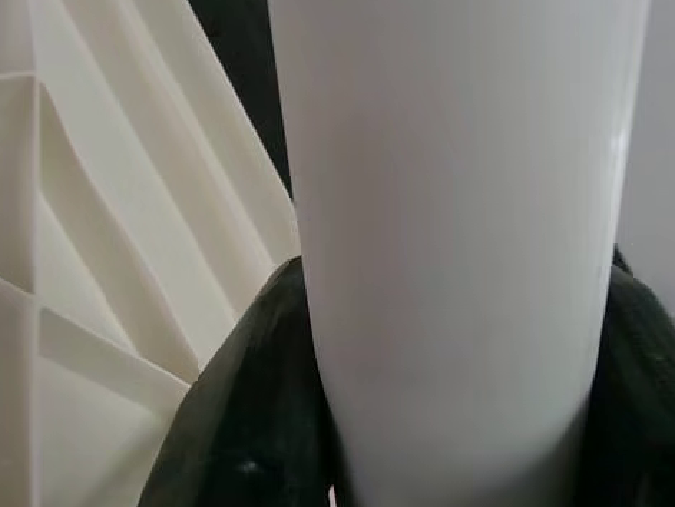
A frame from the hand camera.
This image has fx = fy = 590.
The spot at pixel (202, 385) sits 7 centimetres from the camera.
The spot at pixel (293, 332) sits 7 centimetres from the camera.
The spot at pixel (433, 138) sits 5 centimetres from the camera.
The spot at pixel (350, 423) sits 6 centimetres from the camera.
